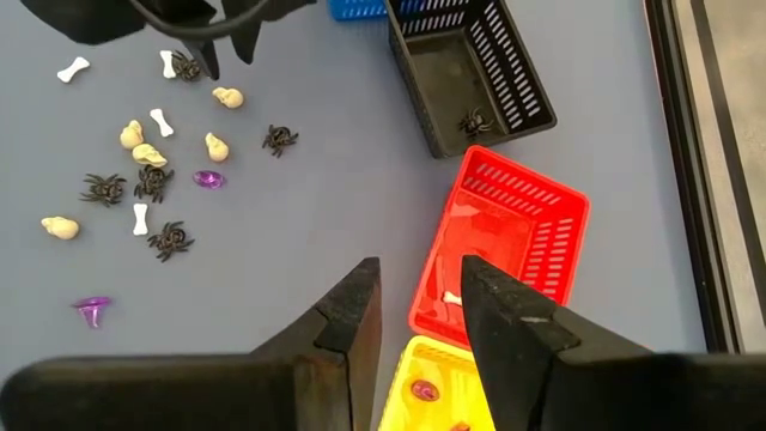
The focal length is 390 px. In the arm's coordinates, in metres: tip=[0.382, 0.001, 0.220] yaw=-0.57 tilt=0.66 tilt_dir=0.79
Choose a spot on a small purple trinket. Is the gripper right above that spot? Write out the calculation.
Small purple trinket: at (208, 178)
Going straight down, the gripper lands at: (350, 310)
Error right in the picture ≈ -0.121 m
Error up in the picture ≈ 0.104 m
Picture right, in the arm's axes = (cos(yaw), sin(yaw)) = (cos(-0.57), sin(-0.57)) = (0.842, -0.540)
Picture up, in the arm's axes = (-sin(yaw), cos(yaw)) = (0.540, 0.842)
Move = error right × picture right + error up × picture up = -0.121 × (0.842, -0.540) + 0.104 × (0.540, 0.842) = (-0.046, 0.153) m
New position = tip + move = (0.382, 0.001) + (-0.046, 0.153) = (0.336, 0.154) m
Distance to move = √((-0.046)² + 0.153²) = 0.160 m
Lined up (within 0.02 m)? 0.160 ≥ 0.02, so no
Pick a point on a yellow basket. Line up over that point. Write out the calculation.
Yellow basket: at (450, 375)
Going straight down, the gripper lands at: (350, 310)
Error right in the picture ≈ 0.084 m
Error up in the picture ≈ -0.052 m
Picture right, in the arm's axes = (cos(yaw), sin(yaw)) = (cos(-0.57), sin(-0.57)) = (0.842, -0.540)
Picture up, in the arm's axes = (-sin(yaw), cos(yaw)) = (0.540, 0.842)
Move = error right × picture right + error up × picture up = 0.084 × (0.842, -0.540) + (-0.052) × (0.540, 0.842) = (0.043, -0.089) m
New position = tip + move = (0.382, 0.001) + (0.043, -0.089) = (0.425, -0.088) m
Distance to move = √(0.043² + (-0.089)²) = 0.099 m
Lined up already (within 0.02 m)? 0.099 ≥ 0.02, so no
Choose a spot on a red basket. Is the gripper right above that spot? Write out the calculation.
Red basket: at (515, 219)
Going straight down, the gripper lands at: (350, 310)
Error right in the picture ≈ 0.152 m
Error up in the picture ≈ 0.085 m
Picture right, in the arm's axes = (cos(yaw), sin(yaw)) = (cos(-0.57), sin(-0.57)) = (0.842, -0.540)
Picture up, in the arm's axes = (-sin(yaw), cos(yaw)) = (0.540, 0.842)
Move = error right × picture right + error up × picture up = 0.152 × (0.842, -0.540) + 0.085 × (0.540, 0.842) = (0.174, -0.011) m
New position = tip + move = (0.382, 0.001) + (0.174, -0.011) = (0.556, -0.010) m
Distance to move = √(0.174² + (-0.011)²) = 0.174 m
Lined up (within 0.02 m)? 0.174 ≥ 0.02, so no
